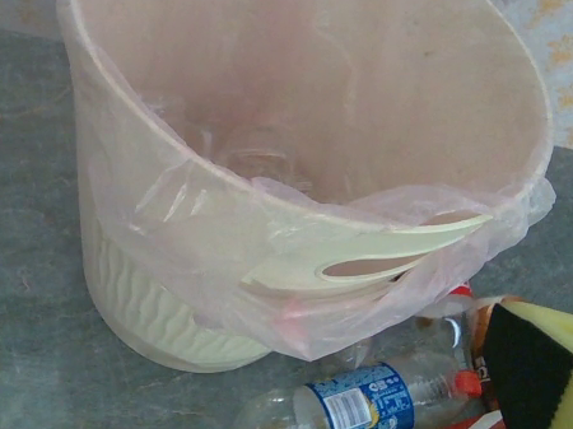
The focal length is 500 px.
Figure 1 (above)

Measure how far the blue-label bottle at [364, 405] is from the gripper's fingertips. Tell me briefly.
roughly 13.7 inches
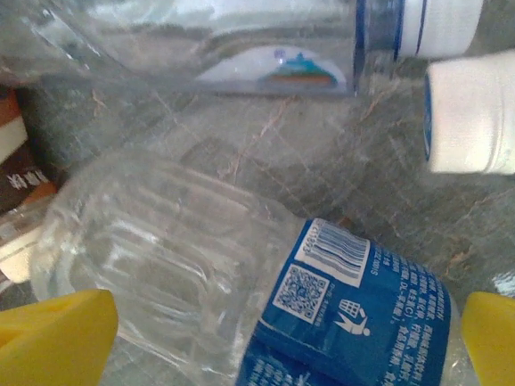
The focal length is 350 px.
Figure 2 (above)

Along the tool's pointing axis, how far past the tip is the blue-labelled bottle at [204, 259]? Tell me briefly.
Approximately 2.1 inches.
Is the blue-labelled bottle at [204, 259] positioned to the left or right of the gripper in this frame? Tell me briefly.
Looks like left.
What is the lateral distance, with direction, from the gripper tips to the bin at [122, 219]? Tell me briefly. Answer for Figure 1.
Looks like 1.7 inches to the left.
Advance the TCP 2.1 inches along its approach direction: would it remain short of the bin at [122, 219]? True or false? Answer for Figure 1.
true
